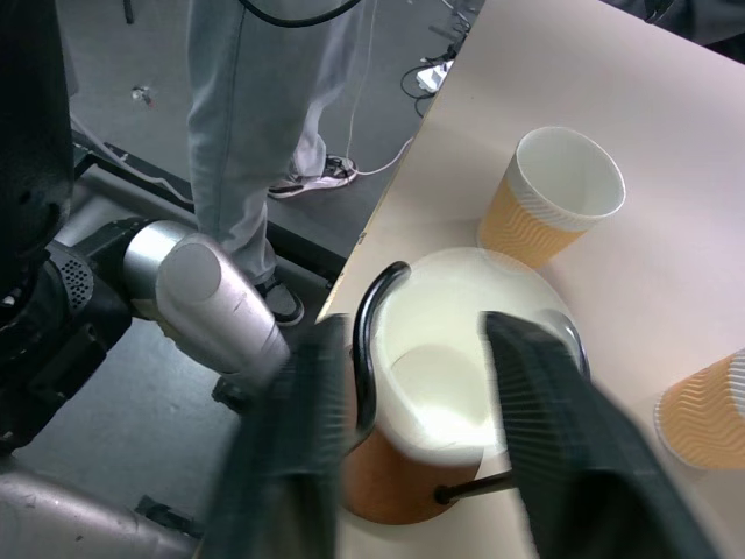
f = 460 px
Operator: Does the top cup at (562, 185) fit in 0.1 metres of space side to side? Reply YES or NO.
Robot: YES
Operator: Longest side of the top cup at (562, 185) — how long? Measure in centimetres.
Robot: around 9 centimetres
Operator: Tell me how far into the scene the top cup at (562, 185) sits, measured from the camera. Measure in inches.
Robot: 12 inches.
